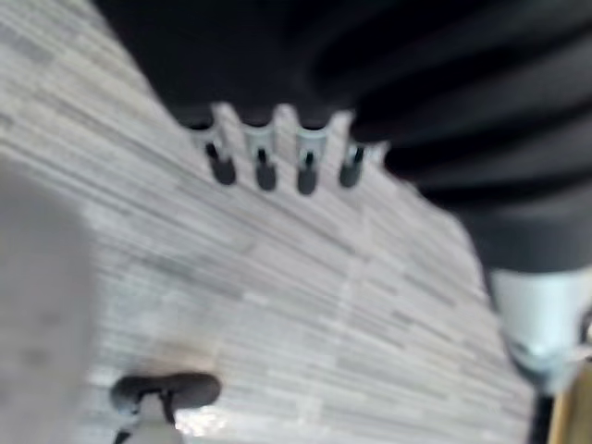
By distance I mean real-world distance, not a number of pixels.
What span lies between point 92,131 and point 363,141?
0.55m

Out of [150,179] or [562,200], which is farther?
[150,179]

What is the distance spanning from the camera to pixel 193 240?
0.54 meters

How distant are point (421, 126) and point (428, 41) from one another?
0.107ft

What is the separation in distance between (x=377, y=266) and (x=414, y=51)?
770 mm

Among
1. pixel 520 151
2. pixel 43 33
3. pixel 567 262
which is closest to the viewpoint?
pixel 520 151

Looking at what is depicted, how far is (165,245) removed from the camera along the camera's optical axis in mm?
519

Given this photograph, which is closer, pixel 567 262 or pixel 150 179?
pixel 567 262

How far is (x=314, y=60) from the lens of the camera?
2.60 inches

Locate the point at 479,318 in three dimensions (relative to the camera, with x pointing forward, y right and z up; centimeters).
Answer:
(107.3, 67.8, -33.3)

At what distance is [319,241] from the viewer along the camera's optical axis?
27.27 inches

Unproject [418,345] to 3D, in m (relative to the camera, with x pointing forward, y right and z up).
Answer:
(0.889, 0.368, -0.362)

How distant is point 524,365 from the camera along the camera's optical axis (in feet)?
0.77

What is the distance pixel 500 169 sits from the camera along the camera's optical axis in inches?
4.09

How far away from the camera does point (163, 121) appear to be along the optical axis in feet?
1.69

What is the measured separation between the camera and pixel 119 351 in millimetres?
486

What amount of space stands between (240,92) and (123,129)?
527mm

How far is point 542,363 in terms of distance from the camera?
0.22 metres

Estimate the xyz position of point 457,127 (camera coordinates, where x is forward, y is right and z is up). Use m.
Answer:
(0.069, 0.038, 0.026)

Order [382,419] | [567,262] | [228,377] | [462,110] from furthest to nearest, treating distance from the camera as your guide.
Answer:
[382,419] > [228,377] > [567,262] > [462,110]

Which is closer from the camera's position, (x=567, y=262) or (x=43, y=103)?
(x=567, y=262)

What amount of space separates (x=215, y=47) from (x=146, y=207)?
51.2 cm

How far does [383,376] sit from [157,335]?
62.4cm
